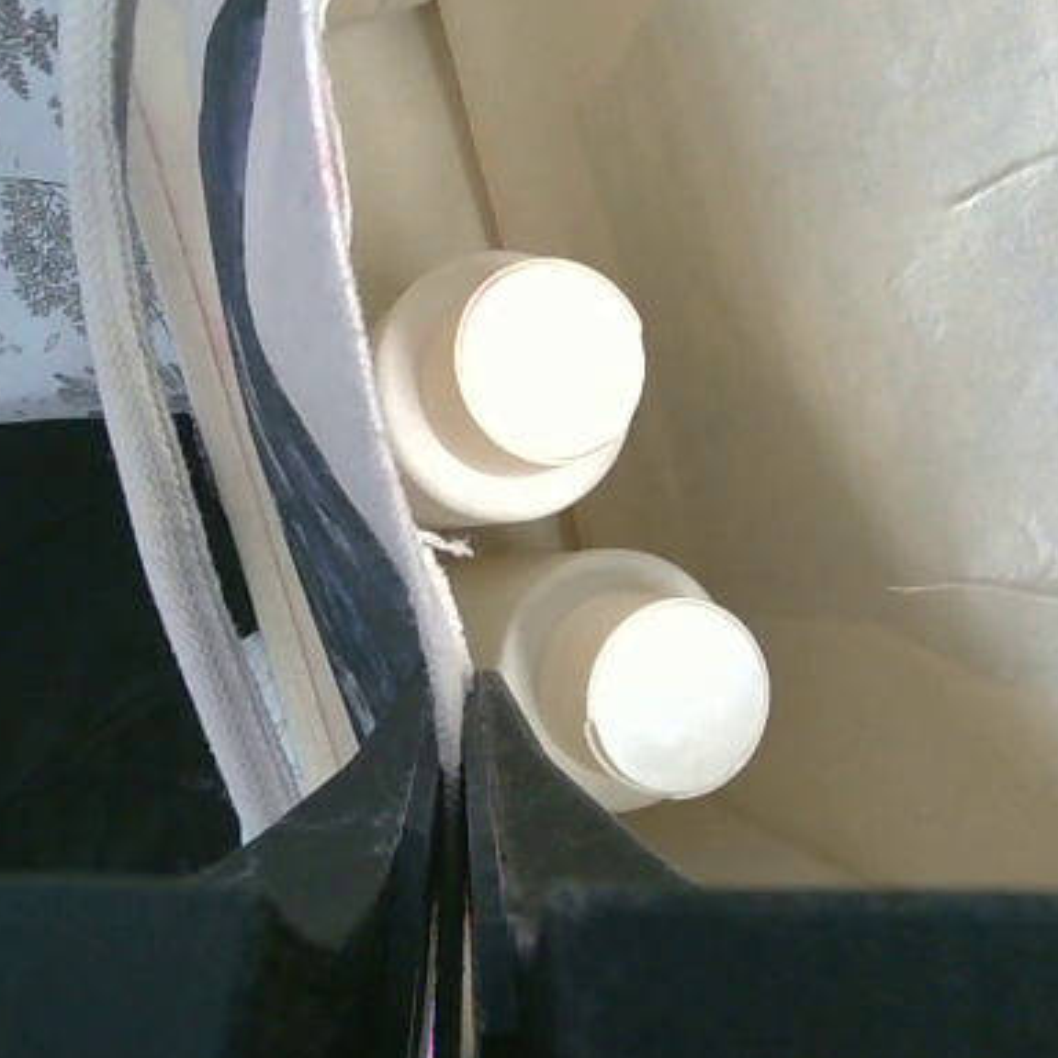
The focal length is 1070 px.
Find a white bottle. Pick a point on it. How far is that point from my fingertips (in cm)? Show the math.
Where the fingertips would meet: at (443, 693), depth ~ 14.9 cm
White bottle: at (637, 679), depth ~ 23.3 cm
Ahead = object depth - fingertip depth = 23.3 - 14.9 = 8.4 cm
Right of the fingertips ~ 4.0 cm
Down from the fingertips ~ 0.8 cm
Distance = sqrt(ahead**2 + right**2 + down**2) = sqrt(8.4**2 + 4.0**2 + 0.8**2) = 9.3 cm
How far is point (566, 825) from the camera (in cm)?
9.1
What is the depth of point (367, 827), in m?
0.090
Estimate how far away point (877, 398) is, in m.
0.241
